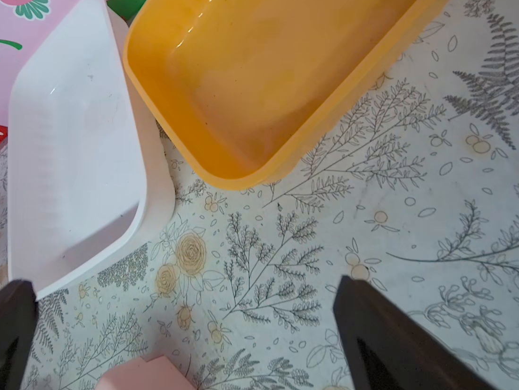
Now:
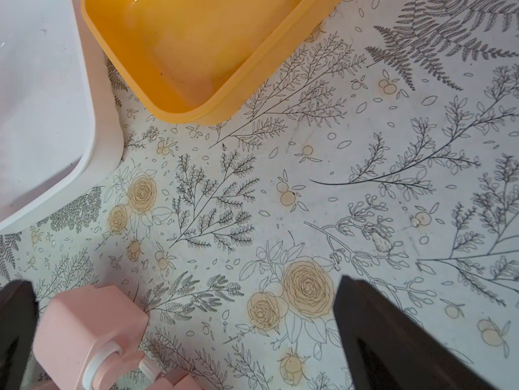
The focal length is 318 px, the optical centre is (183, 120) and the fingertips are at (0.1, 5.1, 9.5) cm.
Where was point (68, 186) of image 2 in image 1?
[123, 245]
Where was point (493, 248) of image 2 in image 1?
out of view
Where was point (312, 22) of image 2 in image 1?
[379, 69]
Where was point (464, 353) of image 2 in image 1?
out of view
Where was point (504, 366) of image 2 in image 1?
out of view
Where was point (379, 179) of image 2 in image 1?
[477, 259]
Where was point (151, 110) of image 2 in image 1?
[199, 173]
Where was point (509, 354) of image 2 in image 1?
out of view
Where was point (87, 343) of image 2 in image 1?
out of view
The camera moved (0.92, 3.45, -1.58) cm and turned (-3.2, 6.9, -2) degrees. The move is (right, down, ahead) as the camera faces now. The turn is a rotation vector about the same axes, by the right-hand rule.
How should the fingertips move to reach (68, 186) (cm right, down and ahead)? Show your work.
Same point in image 1: (123, 245)
Lens distortion: small, but non-square pixels can throw off triangulation
Depth ≈ 33.0 cm
Right of the camera ≈ -12.0 cm
Down from the camera ≈ 6.3 cm
From the fingertips = (right, down, depth) − fingertips = (-12.0, 6.3, 33.0) − (0.1, 5.1, 9.5) = (-12.1, 1.2, 23.5) cm
Would the fingertips close on that exact spot? no
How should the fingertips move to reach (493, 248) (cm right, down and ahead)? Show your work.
Same point in image 1: out of view, so can't triangulate
Depth ≈ 20.5 cm
Right of the camera ≈ 20.1 cm
Down from the camera ≈ 7.7 cm
From the fingertips = (right, down, depth) − fingertips = (20.1, 7.7, 20.5) − (0.1, 5.1, 9.5) = (20.0, 2.6, 11.0) cm
Would the fingertips close on that exact spot? no
